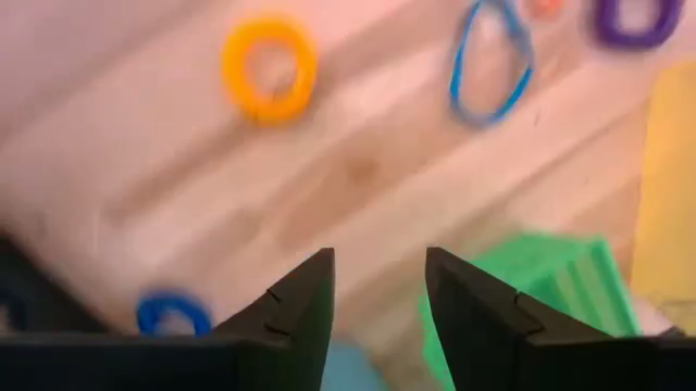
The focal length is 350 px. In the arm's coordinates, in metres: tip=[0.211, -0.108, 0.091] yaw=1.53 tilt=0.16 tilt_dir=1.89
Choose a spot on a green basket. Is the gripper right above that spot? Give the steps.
Green basket: pixel (583, 272)
Going straight down, the gripper lands at: (341, 179)
Gap right in the picture ≈ 0.140 m
Gap up in the picture ≈ -0.052 m
Picture right, in the arm's axes = (cos(yaw), sin(yaw)) = (cos(1.53), sin(1.53)) = (0.041, 0.999)
Picture up, in the arm's axes = (-sin(yaw), cos(yaw)) = (-0.999, 0.041)
Move = gap right * picture right + gap up * picture up = 0.140 * (0.041, 0.999) + (-0.052) * (-0.999, 0.041) = (0.058, 0.138) m
Target = tip + move = (0.211, -0.108) + (0.058, 0.138) = (0.269, 0.030) m
Length of the move = sqrt(0.058^2 + 0.138^2) = 0.150 m
Lined up (within 0.02 m)? 0.150 >= 0.02, so no
